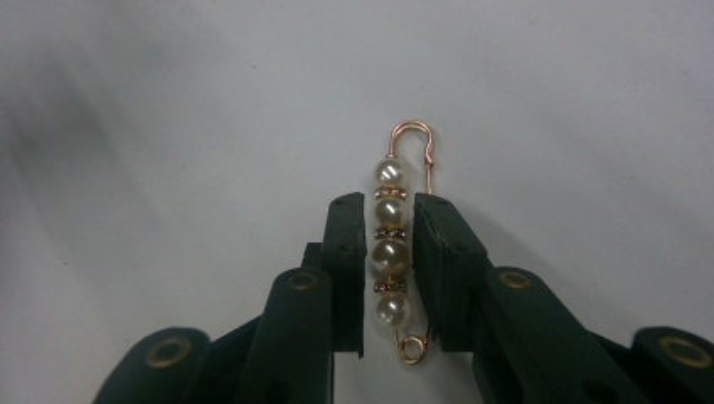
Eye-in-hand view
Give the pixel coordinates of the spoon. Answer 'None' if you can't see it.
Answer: None
Estimate the distance between the camera and the gold safety pin. Measure in m. Just the number. Answer 'None' if you can't see it.
Answer: 0.094
